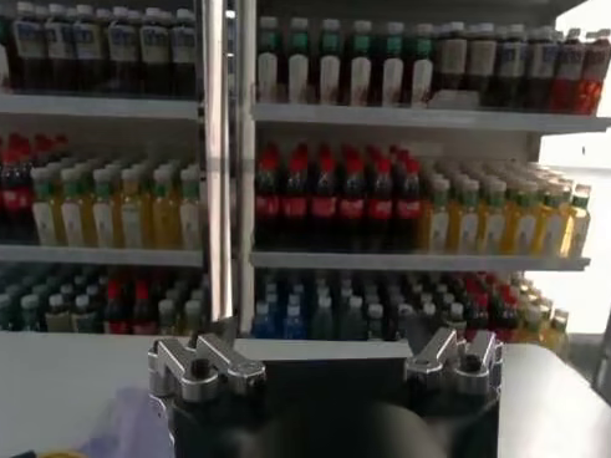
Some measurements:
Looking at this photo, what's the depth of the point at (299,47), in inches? 38.3 in
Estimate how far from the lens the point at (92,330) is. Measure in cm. 107.8 cm
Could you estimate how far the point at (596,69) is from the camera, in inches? 38.0 in
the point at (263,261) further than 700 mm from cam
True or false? true
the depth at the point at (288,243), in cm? 105.3 cm
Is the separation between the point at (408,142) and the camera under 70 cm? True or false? false
